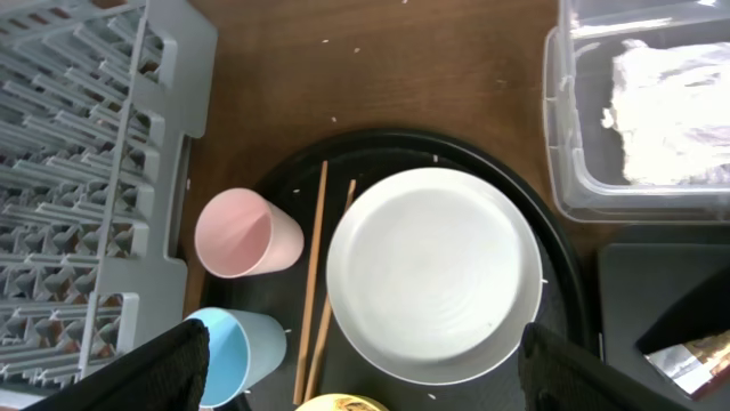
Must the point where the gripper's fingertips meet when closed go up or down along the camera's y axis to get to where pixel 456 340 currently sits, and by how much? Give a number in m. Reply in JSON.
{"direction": "down", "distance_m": 0.083}

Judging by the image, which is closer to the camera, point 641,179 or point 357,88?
point 641,179

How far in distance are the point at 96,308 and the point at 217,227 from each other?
5.14 inches

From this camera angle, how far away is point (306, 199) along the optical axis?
39.7cm

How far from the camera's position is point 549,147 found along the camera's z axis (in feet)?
1.099

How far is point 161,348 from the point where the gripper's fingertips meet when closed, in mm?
46

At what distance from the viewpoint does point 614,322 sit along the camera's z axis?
0.289 m

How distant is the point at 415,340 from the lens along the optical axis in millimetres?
333

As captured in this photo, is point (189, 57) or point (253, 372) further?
point (189, 57)

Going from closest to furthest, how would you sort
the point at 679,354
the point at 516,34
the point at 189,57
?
the point at 679,354, the point at 516,34, the point at 189,57

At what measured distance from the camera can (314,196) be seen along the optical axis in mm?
394

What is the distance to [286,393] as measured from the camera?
1.177 feet

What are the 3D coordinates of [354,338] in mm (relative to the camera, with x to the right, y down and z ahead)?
(-7, 121, 334)

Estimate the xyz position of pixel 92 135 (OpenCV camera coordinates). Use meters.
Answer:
(-0.331, -0.086, 0.452)

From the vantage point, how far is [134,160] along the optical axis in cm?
38.2

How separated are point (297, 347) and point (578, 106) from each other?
0.348 m

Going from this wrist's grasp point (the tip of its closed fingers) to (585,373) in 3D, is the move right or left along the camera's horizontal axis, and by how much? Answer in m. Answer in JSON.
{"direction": "right", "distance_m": 0.041}

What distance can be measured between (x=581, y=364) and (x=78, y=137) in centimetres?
59.5

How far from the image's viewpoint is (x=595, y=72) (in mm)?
333

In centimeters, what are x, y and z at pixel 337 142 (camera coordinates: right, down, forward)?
(-2.6, -6.5, 38.5)

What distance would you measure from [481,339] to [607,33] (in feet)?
0.978

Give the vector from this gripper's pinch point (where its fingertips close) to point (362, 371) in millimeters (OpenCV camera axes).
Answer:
(1, 119, 247)

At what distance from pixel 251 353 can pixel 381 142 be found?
22.7 centimetres

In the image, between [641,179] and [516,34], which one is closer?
[641,179]

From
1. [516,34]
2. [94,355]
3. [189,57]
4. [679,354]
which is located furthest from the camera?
[189,57]

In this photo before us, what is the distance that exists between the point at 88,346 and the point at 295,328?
181mm

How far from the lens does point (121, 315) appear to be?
0.367 metres
